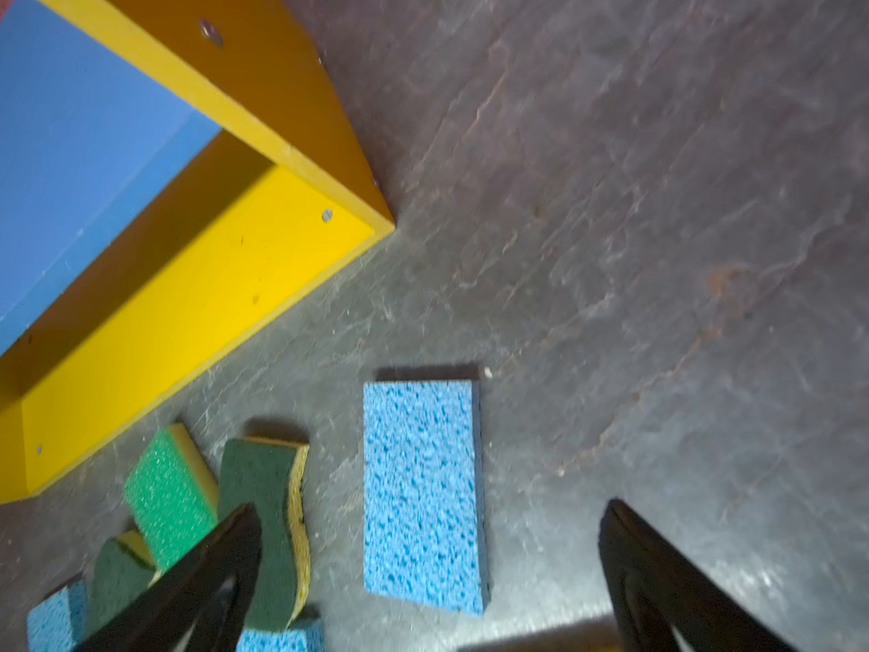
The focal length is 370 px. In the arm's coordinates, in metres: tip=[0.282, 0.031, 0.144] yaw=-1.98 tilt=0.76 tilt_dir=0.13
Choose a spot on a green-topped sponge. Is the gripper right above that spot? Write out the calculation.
Green-topped sponge: at (125, 569)
Going straight down, the gripper lands at: (523, 446)
Error right in the picture ≈ -0.326 m
Error up in the picture ≈ -0.109 m
Picture right, in the arm's axes = (cos(yaw), sin(yaw)) = (cos(-1.98), sin(-1.98)) = (-0.398, -0.917)
Picture up, in the arm's axes = (-sin(yaw), cos(yaw)) = (0.917, -0.398)
Move = error right · picture right + error up · picture up = -0.326 · (-0.398, -0.917) + (-0.109) · (0.917, -0.398) = (0.030, 0.342) m
Goal = tip + move = (0.282, 0.031) + (0.030, 0.342) = (0.312, 0.373) m
Distance to move = √(0.030² + 0.342²) = 0.343 m
Lined up (within 0.02 m)? 0.343 ≥ 0.02, so no
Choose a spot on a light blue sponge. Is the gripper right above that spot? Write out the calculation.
Light blue sponge: at (422, 449)
Going straight down, the gripper lands at: (523, 446)
Error right in the picture ≈ -0.057 m
Error up in the picture ≈ -0.003 m
Picture right, in the arm's axes = (cos(yaw), sin(yaw)) = (cos(-1.98), sin(-1.98)) = (-0.398, -0.917)
Picture up, in the arm's axes = (-sin(yaw), cos(yaw)) = (0.917, -0.398)
Move = error right · picture right + error up · picture up = -0.057 · (-0.398, -0.917) + (-0.003) · (0.917, -0.398) = (0.020, 0.053) m
Goal = tip + move = (0.282, 0.031) + (0.020, 0.053) = (0.302, 0.084) m
Distance to move = √(0.020² + 0.053²) = 0.057 m
Lined up (within 0.02 m)? 0.057 ≥ 0.02, so no
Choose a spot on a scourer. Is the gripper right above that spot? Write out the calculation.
Scourer: at (263, 465)
Going straight down, the gripper lands at: (523, 446)
Error right in the picture ≈ -0.173 m
Error up in the picture ≈ -0.018 m
Picture right, in the arm's axes = (cos(yaw), sin(yaw)) = (cos(-1.98), sin(-1.98)) = (-0.398, -0.917)
Picture up, in the arm's axes = (-sin(yaw), cos(yaw)) = (0.917, -0.398)
Move = error right · picture right + error up · picture up = -0.173 · (-0.398, -0.917) + (-0.018) · (0.917, -0.398) = (0.052, 0.166) m
Goal = tip + move = (0.282, 0.031) + (0.052, 0.166) = (0.334, 0.197) m
Distance to move = √(0.052² + 0.166²) = 0.174 m
Lined up (within 0.02 m)? 0.174 ≥ 0.02, so no
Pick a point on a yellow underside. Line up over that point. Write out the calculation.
Yellow underside: at (231, 248)
Going straight down, the gripper lands at: (523, 446)
Error right in the picture ≈ -0.236 m
Error up in the picture ≈ 0.143 m
Picture right, in the arm's axes = (cos(yaw), sin(yaw)) = (cos(-1.98), sin(-1.98)) = (-0.398, -0.917)
Picture up, in the arm's axes = (-sin(yaw), cos(yaw)) = (0.917, -0.398)
Move = error right · picture right + error up · picture up = -0.236 · (-0.398, -0.917) + 0.143 · (0.917, -0.398) = (0.225, 0.159) m
Goal = tip + move = (0.282, 0.031) + (0.225, 0.159) = (0.507, 0.190) m
Distance to move = √(0.225² + 0.159²) = 0.276 m
Lined up before moving (within 0.02 m)? 0.276 ≥ 0.02, so no
